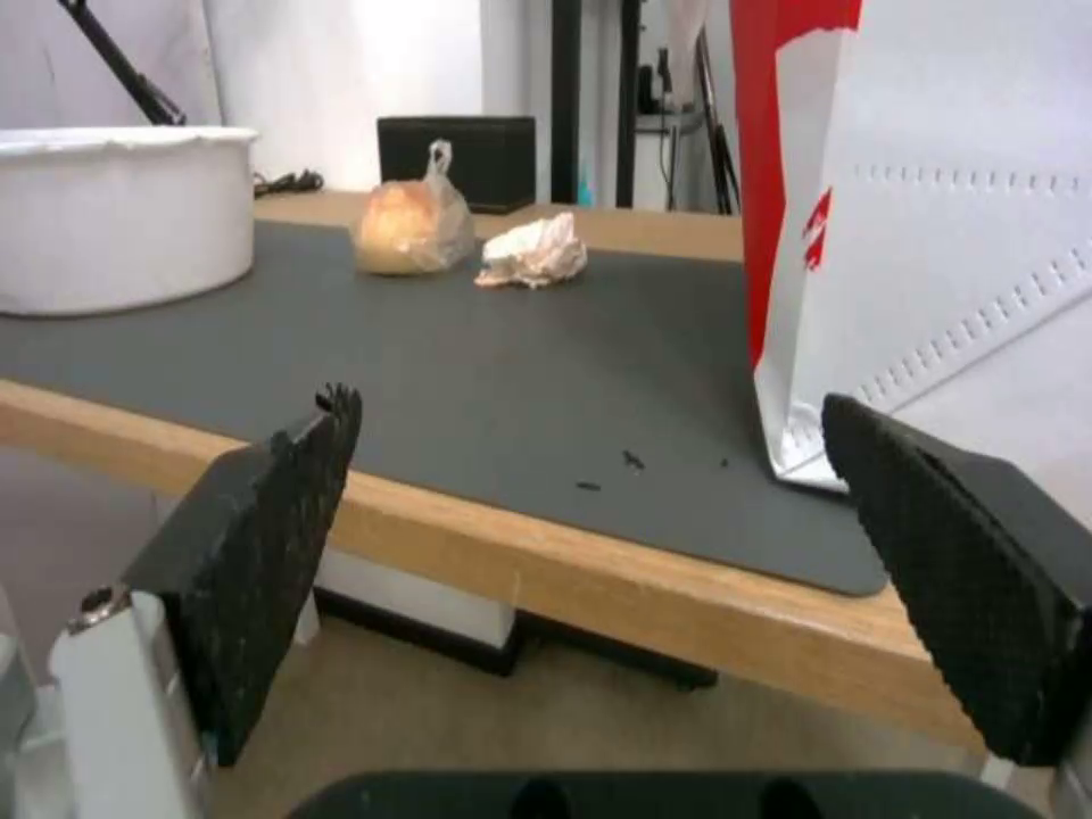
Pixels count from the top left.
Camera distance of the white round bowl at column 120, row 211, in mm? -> The depth is 388 millimeters.
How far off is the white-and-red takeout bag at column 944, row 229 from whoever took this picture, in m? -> Depth: 0.187 meters.
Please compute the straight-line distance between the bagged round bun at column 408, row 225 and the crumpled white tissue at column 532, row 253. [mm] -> Straight line: 112 millimeters.
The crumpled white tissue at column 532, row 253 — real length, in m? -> I'd guess 0.092 meters.
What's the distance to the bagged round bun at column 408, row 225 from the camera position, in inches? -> 19.0 inches.
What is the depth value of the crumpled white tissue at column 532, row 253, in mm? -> About 465 millimeters from the camera.
